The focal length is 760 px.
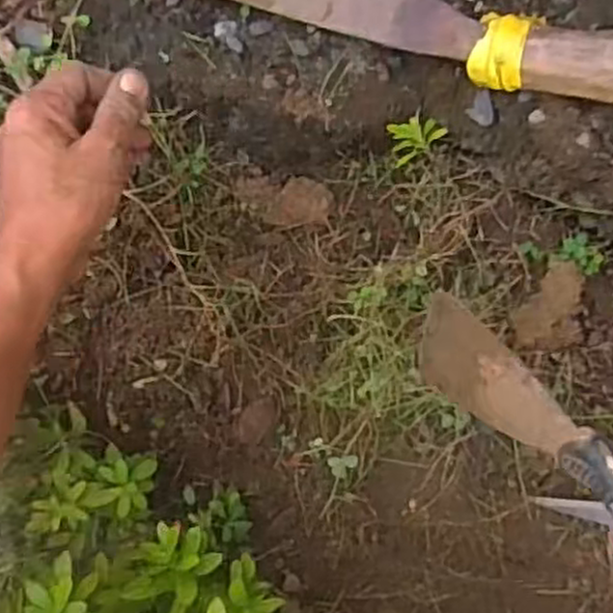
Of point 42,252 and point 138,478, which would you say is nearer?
point 42,252

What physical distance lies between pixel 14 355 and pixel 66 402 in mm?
153

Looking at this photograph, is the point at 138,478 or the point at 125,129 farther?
the point at 138,478

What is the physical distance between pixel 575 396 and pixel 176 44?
33.1cm

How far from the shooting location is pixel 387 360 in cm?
47.7

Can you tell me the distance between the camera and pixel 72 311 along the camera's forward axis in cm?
50.5

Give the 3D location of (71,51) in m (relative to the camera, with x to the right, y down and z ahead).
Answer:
(-0.151, -0.164, 0.489)

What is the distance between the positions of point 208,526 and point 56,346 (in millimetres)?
155

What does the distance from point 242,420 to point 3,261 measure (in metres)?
0.209

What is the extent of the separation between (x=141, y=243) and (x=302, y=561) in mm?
234

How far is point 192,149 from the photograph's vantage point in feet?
1.678

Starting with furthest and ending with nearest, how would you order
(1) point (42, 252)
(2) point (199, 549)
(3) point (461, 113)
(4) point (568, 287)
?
(4) point (568, 287)
(3) point (461, 113)
(2) point (199, 549)
(1) point (42, 252)

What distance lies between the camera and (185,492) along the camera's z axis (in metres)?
0.496

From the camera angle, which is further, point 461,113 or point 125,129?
point 461,113

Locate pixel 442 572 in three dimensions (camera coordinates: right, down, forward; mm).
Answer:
(87, 171, 490)

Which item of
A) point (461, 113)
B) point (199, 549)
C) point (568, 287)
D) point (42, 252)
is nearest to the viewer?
point (42, 252)

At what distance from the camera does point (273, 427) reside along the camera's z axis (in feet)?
1.642

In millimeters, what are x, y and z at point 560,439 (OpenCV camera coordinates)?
(120, 63, 364)

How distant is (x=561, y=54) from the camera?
1.198 ft

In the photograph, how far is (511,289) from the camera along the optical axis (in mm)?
491

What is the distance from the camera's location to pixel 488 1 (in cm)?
41.9

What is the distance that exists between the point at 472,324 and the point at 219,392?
0.617ft

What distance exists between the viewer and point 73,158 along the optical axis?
36.2 cm
